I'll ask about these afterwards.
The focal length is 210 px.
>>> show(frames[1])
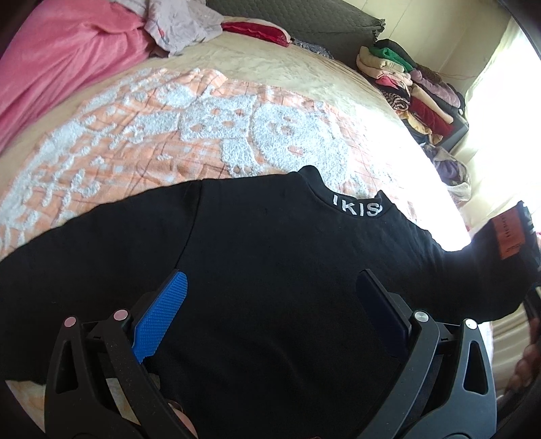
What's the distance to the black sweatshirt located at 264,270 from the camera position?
6.4 in
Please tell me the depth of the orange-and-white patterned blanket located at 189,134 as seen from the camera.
9.6 in
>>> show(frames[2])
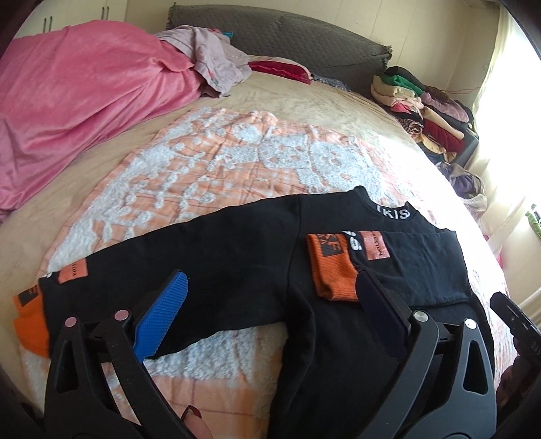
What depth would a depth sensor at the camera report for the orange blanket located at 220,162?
13.4 in
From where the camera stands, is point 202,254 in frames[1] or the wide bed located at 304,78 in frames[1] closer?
Point 202,254 in frames[1]
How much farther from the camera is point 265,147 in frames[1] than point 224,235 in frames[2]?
2.1 in
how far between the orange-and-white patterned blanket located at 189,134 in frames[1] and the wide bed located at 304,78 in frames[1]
21.1 in
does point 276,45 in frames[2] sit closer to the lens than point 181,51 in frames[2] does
Nope
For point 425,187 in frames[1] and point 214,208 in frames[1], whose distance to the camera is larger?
Point 425,187 in frames[1]
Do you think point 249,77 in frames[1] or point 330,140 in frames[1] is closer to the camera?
Point 330,140 in frames[1]
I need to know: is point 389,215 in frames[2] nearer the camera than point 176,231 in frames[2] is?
Nope
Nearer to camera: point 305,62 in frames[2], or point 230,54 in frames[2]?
Point 230,54 in frames[2]
